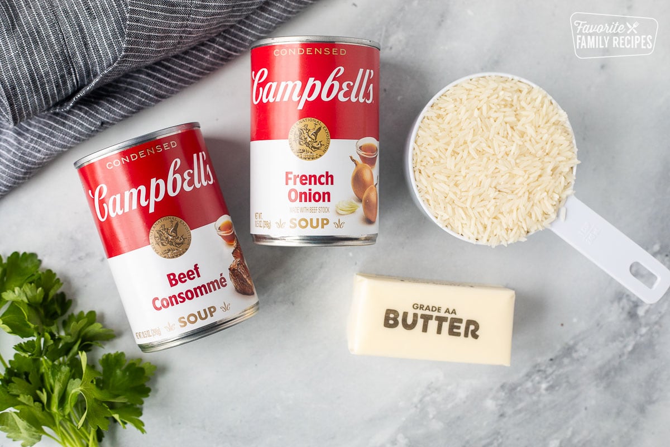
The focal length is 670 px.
Query: Determine whether the stick of butter at column 430, row 319 is positioned at a distance of less than 600 millimeters from the camera. Reply YES or NO.
Result: YES
Query: How far away from the viewer does the spot at column 328, row 234 sit?
Result: 341 millimeters
Query: I want to know how far the spot at column 665, row 321 is from the can lid at column 315, row 39.
Result: 277 millimeters
Query: Find the depth of the can lid at column 315, row 39.
Result: 332 millimeters
